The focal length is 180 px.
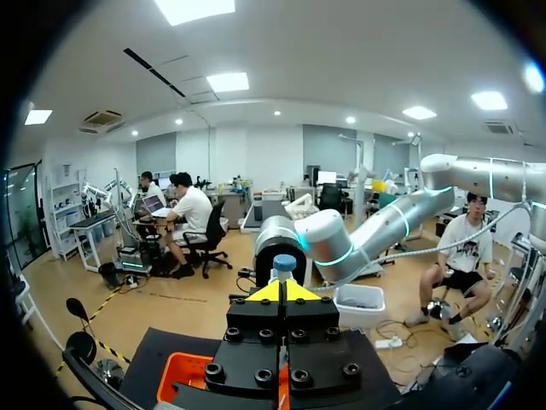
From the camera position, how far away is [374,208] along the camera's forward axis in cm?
226.3

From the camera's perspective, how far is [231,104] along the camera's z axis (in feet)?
9.665

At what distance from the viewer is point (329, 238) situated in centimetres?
36.3

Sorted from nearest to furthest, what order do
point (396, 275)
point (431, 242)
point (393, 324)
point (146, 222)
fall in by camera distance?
point (393, 324), point (146, 222), point (396, 275), point (431, 242)

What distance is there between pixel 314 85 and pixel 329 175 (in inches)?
112.56

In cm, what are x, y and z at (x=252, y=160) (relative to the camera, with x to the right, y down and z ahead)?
(-78.9, -143.7, 473.4)

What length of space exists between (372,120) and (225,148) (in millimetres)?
3851

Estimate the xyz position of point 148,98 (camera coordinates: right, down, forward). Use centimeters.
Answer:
(-225.2, -193.6, 196.5)

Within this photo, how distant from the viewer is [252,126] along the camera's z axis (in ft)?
14.807

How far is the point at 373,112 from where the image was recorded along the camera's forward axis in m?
3.173

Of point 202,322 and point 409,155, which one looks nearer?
point 202,322

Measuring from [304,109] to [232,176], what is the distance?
249.9 centimetres

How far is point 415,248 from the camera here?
101.42 inches

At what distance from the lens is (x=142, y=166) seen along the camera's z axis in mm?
4393

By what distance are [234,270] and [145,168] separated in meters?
4.847

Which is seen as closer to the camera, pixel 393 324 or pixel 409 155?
pixel 393 324

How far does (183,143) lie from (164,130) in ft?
2.505

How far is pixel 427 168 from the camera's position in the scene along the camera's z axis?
377 mm

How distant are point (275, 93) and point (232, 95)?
781mm

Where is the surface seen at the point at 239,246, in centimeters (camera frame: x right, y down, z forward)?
(-67.5, 53.7, 283.9)

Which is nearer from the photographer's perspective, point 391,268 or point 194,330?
point 194,330

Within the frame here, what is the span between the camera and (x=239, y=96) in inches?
111.92

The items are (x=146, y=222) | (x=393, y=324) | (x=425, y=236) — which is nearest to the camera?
(x=393, y=324)
